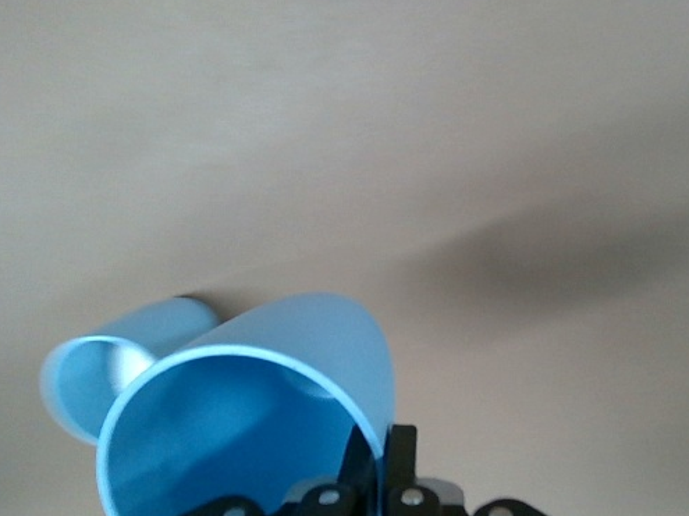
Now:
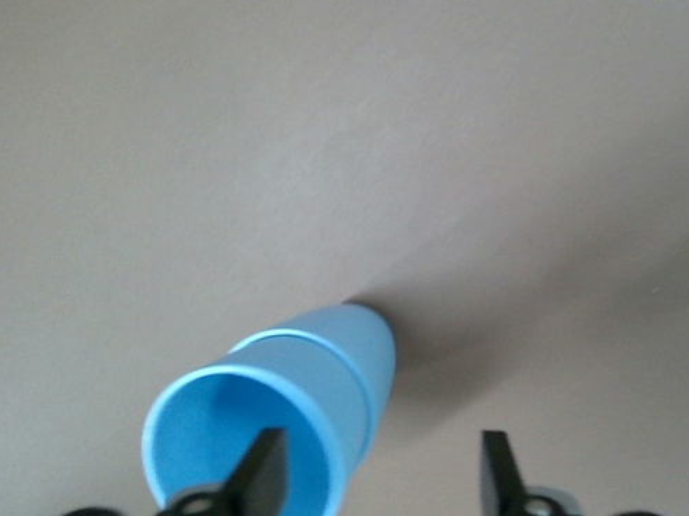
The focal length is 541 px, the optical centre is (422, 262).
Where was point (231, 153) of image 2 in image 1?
[100, 153]
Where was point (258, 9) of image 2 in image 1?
[143, 38]
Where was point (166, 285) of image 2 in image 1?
[26, 243]
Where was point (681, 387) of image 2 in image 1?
[416, 415]
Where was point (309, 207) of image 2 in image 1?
[160, 215]
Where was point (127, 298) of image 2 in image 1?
out of view
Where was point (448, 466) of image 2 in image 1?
hidden
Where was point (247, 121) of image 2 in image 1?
[118, 130]
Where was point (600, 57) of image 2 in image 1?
[414, 167]
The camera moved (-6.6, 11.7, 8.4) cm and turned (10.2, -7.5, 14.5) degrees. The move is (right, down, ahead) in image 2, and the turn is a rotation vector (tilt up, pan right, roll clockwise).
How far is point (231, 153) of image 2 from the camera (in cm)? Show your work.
Match in image 1: (100, 153)
Lens distortion: small
Corrected for the turn = (100, 153) rotated by (-10.2, 7.5, -14.5) degrees = (187, 323)
Disparity in y = 323 - 153 = 170 px
Pixels from centre = 323 - 262 = 61 px
Depth = (focal length * move down - pixels from centre * move ahead) / disparity = (541 * 11.7 - 61 * 8.4) / 170 = (6329.7 - 512.4) / 170 = 5817.3 / 170 = 34.2 cm
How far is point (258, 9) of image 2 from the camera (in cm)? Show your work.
Match in image 1: (143, 38)
Lens distortion: small
Corrected for the turn = (143, 38) rotated by (-10.2, 7.5, -14.5) degrees = (206, 212)
Disparity in y = 212 - 9 = 203 px
Pixels from centre = 212 - 262 = -50 px
Depth = (focal length * move down - pixels from centre * move ahead) / disparity = (541 * 11.7 - (-50) * 8.4) / 203 = (6329.7 - (-420)) / 203 = 6749.7 / 203 = 33.2 cm
